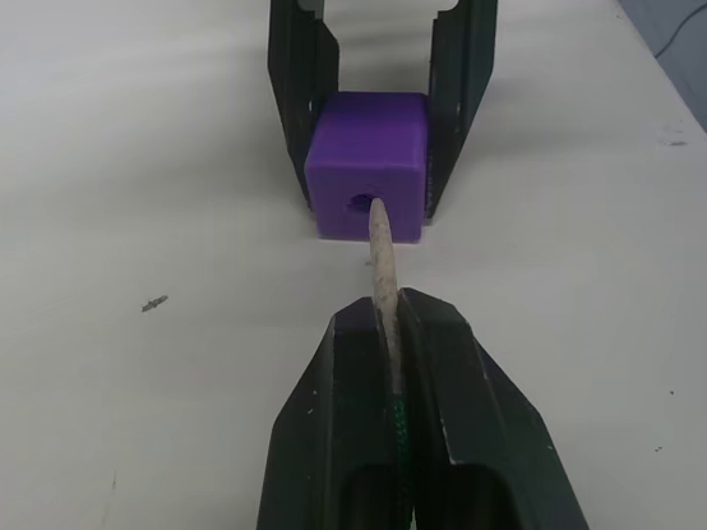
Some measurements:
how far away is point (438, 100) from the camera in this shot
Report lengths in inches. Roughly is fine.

around 5 in

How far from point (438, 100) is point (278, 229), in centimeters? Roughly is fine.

around 6 cm

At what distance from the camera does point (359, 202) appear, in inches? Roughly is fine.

around 5 in

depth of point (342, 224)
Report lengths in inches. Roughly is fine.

around 5 in

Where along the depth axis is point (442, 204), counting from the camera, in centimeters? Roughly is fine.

around 15 cm

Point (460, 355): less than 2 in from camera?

no

